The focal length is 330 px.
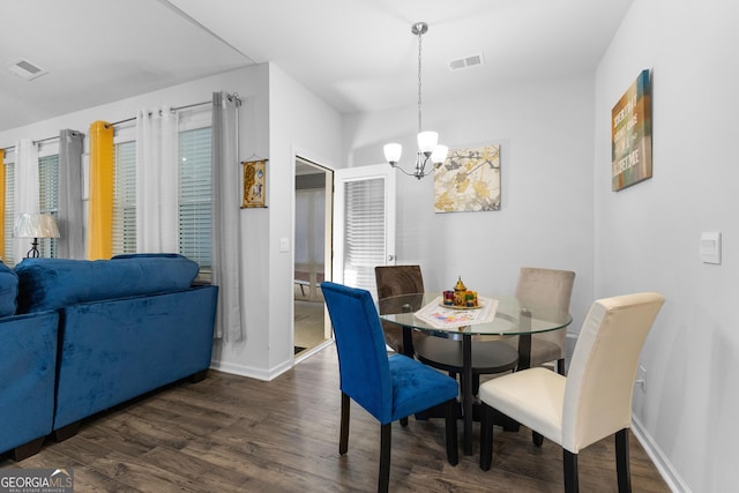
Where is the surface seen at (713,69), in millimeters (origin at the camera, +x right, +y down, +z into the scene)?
(1432, -737, 1368)

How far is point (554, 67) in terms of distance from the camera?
117 inches

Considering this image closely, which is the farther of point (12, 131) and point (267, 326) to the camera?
point (12, 131)

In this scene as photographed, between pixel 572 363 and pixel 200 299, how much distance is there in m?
2.63

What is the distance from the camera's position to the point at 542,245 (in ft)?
10.5

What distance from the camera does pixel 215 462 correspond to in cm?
176

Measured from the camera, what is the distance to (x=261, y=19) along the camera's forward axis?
234 centimetres

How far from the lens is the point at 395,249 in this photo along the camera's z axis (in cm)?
357

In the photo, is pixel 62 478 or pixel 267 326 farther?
pixel 267 326

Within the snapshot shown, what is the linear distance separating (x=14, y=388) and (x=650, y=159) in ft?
12.1

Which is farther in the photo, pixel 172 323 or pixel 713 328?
pixel 172 323

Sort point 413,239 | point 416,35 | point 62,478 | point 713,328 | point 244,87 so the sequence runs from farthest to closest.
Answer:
1. point 413,239
2. point 244,87
3. point 416,35
4. point 62,478
5. point 713,328

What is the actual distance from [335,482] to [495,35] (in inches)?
123

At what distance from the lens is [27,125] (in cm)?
434

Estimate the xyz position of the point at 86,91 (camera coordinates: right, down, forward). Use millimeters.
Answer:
(-2939, -1604, 3402)

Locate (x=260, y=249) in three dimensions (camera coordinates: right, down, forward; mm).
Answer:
(-962, 31, 2893)

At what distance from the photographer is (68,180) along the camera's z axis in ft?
12.4

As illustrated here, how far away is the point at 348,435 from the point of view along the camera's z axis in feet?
6.03

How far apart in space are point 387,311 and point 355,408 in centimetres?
81

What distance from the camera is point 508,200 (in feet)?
10.9

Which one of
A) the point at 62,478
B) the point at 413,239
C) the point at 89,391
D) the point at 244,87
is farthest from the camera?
the point at 413,239

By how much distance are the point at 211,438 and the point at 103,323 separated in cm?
99

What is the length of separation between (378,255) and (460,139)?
154 centimetres
